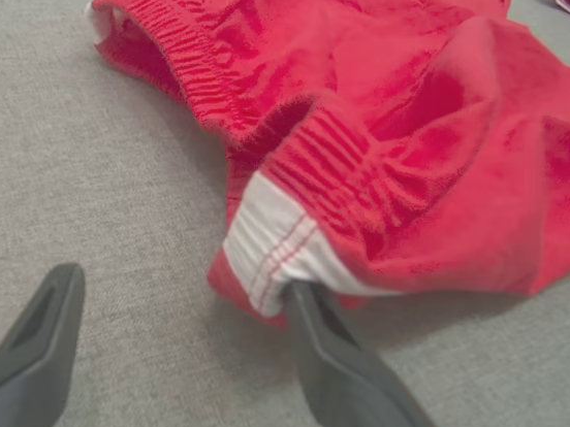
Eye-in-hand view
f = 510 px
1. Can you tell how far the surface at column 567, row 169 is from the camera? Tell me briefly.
From the lens, the surface at column 567, row 169 is about 22 cm away.
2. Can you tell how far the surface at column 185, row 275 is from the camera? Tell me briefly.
From the lens, the surface at column 185, row 275 is about 15 cm away.
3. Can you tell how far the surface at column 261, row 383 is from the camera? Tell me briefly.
From the lens, the surface at column 261, row 383 is about 13 cm away.
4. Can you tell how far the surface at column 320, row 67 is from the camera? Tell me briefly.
From the lens, the surface at column 320, row 67 is about 20 cm away.
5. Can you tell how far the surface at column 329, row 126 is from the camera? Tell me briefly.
From the lens, the surface at column 329, row 126 is about 12 cm away.
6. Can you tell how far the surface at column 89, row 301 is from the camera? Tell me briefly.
From the lens, the surface at column 89, row 301 is about 13 cm away.
